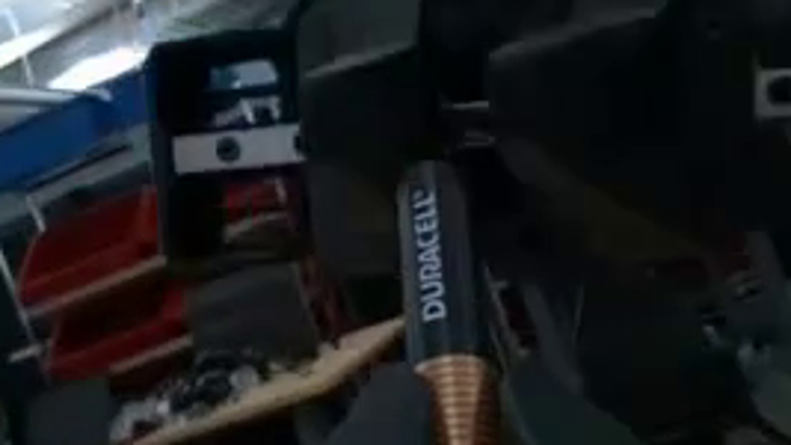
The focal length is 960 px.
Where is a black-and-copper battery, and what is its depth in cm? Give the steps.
Position in the image: (448, 342)
Edges: (405, 335), (488, 323)
Apparent span = √((488 - 405)² + (335 - 323)²) = 84 px
Actual span ≈ 1.0 cm
Depth = focal length × actual span / apparent span = 960 × 1.0 / 84 = 11.4 cm
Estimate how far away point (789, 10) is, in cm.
18.0
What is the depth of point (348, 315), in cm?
331.5
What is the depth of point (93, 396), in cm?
269.9
